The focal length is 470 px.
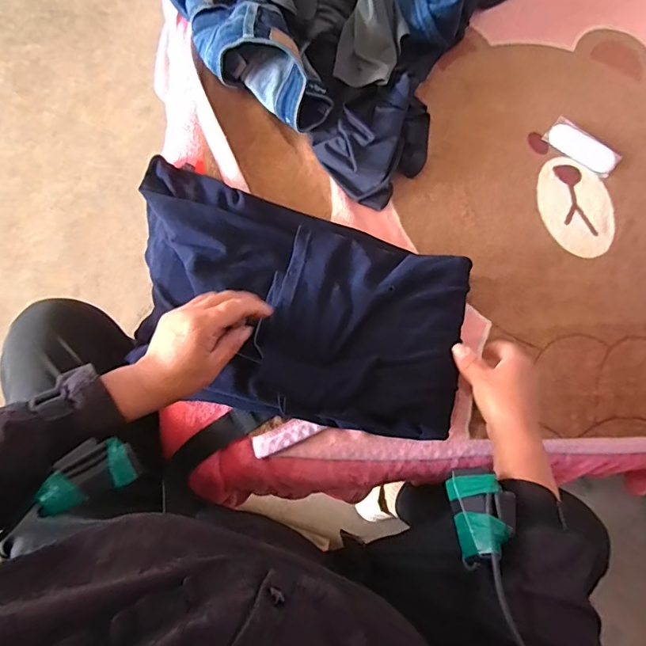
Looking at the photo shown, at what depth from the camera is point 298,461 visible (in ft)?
1.77

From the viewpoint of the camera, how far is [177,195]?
556mm

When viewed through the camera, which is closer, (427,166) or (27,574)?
(27,574)

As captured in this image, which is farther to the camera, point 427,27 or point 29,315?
point 427,27

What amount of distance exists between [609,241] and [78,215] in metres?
0.97

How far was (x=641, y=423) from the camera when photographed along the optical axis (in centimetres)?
54.7

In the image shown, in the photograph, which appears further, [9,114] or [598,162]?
[9,114]

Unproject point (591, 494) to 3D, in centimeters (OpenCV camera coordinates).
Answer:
(53.3, 34.0, 92.4)

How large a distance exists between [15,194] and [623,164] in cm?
112.2

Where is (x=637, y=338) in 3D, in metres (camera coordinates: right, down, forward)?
(0.380, 0.019, 0.562)

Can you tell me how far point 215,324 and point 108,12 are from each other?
1.12 meters

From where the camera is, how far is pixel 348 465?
1.796ft

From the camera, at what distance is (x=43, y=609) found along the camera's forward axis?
204 millimetres

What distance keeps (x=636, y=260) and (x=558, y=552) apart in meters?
0.42

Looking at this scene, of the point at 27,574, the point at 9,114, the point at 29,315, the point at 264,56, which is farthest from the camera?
the point at 9,114

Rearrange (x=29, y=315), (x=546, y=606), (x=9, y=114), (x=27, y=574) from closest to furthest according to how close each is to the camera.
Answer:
(x=27, y=574) < (x=546, y=606) < (x=29, y=315) < (x=9, y=114)

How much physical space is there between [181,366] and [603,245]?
539mm

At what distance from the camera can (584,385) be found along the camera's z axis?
21.50 inches

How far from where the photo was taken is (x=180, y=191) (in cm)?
55.7

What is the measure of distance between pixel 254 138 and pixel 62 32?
84.4 centimetres

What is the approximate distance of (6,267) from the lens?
94.6 cm

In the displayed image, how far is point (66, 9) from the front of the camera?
110.2 centimetres

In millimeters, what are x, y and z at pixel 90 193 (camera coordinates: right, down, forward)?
(-492, -274, 987)
